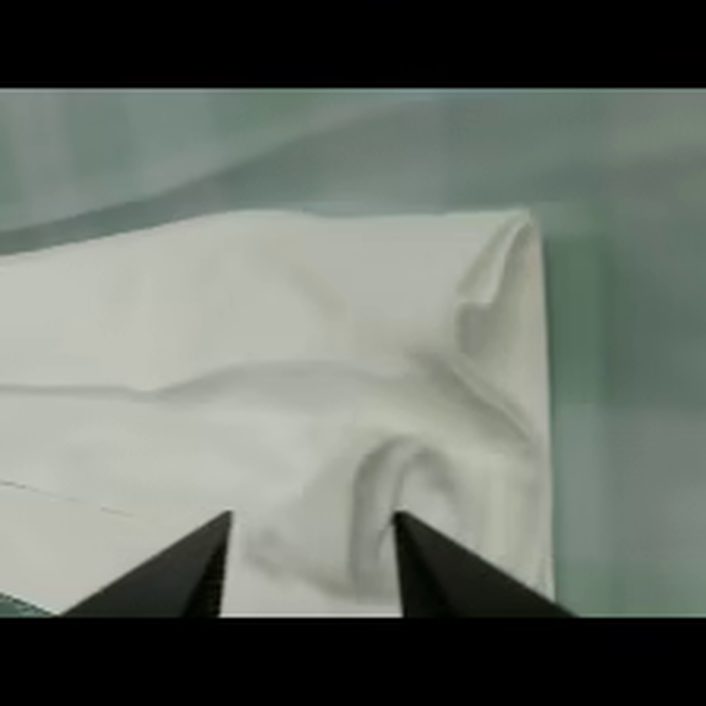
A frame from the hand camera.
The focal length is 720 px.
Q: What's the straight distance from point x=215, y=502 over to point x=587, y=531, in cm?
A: Straight line: 13.5 cm.
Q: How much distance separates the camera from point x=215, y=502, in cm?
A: About 26.3 cm from the camera.
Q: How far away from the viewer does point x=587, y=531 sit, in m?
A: Its depth is about 0.172 m.
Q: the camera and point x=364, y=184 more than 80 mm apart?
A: Yes
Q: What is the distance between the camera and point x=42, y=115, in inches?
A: Around 10.3 in.
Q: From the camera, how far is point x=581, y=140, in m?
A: About 0.145 m from the camera.
